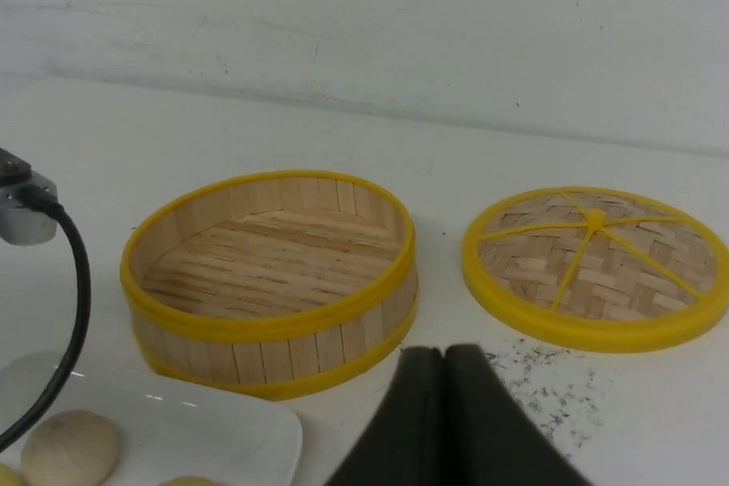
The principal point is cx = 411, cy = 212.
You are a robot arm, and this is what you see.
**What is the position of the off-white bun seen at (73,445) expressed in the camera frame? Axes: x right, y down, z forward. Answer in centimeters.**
(-19.2, 13.2, 41.1)

